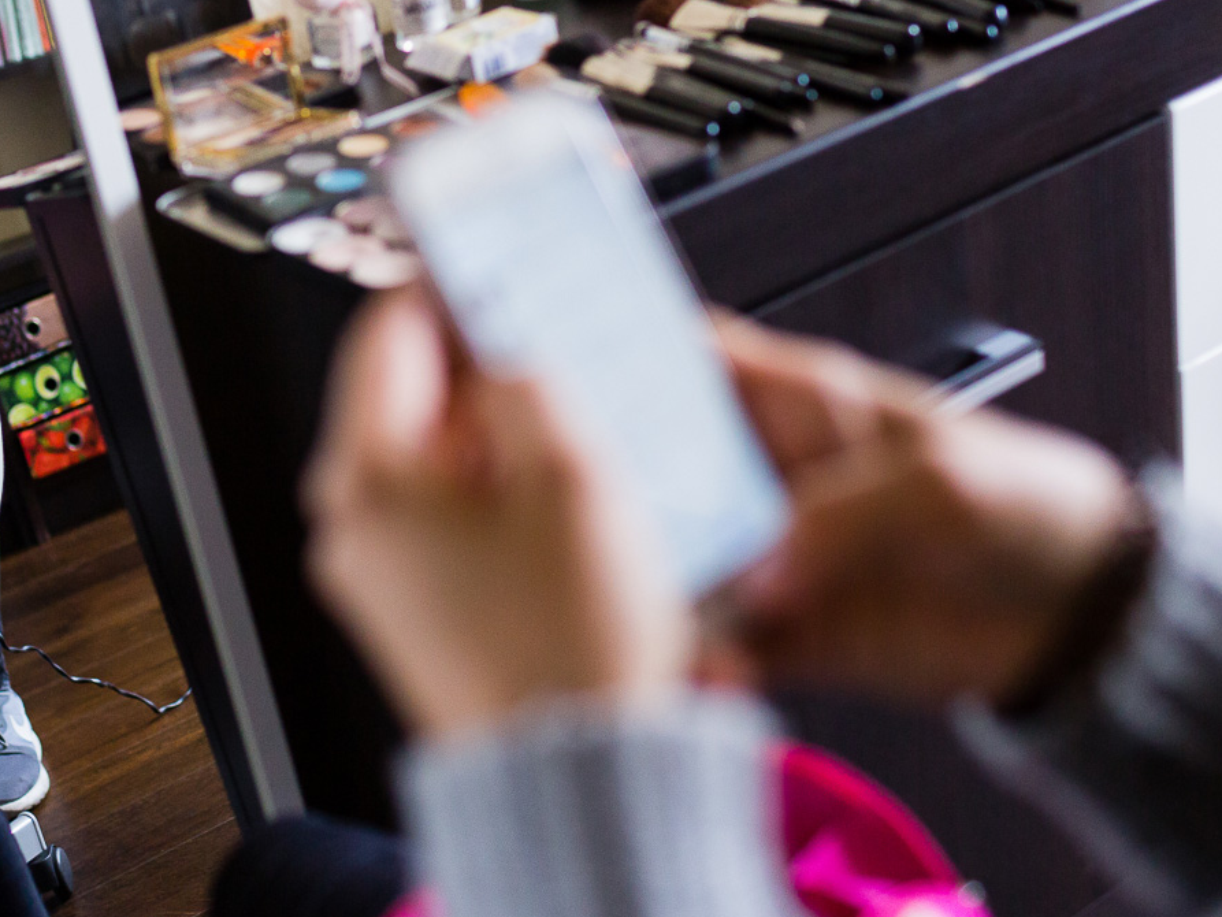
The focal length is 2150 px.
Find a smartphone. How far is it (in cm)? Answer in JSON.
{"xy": [593, 315], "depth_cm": 59.4}
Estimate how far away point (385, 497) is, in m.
0.555
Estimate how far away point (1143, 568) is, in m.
0.587
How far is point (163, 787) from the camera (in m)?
1.062
